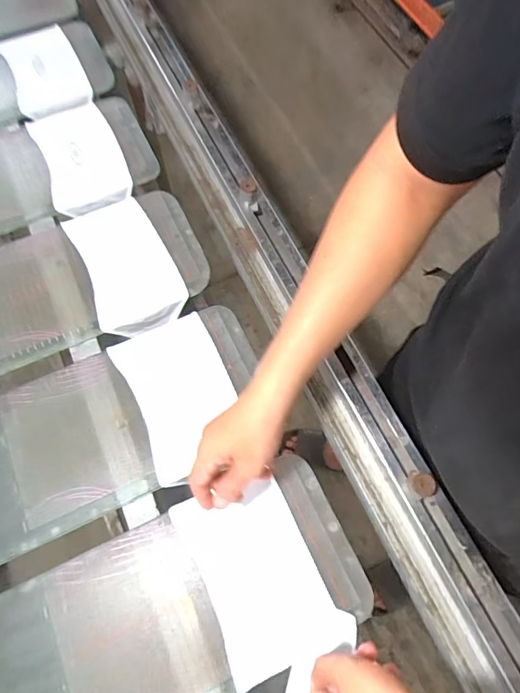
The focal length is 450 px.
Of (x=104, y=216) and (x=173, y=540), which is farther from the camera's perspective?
(x=104, y=216)

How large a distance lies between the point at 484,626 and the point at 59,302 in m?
0.653

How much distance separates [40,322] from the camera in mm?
636

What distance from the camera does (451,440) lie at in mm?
352

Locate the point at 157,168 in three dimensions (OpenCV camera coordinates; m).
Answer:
(-0.173, -0.299, 0.754)

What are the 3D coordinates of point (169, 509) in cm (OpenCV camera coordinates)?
(-10.8, 19.5, 53.7)

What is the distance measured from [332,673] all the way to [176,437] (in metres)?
0.301

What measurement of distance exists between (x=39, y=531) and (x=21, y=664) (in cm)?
13.3

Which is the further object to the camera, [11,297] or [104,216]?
[104,216]

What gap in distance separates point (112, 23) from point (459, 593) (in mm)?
1066

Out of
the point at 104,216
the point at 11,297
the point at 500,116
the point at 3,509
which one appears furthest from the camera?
the point at 104,216

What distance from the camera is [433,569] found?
50.5 centimetres

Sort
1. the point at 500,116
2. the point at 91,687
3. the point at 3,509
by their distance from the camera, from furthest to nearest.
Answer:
the point at 3,509
the point at 91,687
the point at 500,116

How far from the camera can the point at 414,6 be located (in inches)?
75.59

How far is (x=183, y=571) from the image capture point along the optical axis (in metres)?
0.514

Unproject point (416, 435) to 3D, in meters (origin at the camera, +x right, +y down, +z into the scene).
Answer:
(0.192, 0.110, 0.550)

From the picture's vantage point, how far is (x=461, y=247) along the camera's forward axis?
755 millimetres

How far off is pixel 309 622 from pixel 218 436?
0.237 meters

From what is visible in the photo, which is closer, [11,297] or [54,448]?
[54,448]

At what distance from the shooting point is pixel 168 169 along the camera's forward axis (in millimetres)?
1588

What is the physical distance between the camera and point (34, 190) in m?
0.711

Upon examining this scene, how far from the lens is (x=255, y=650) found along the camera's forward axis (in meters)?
0.482

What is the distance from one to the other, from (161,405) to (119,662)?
0.928 ft
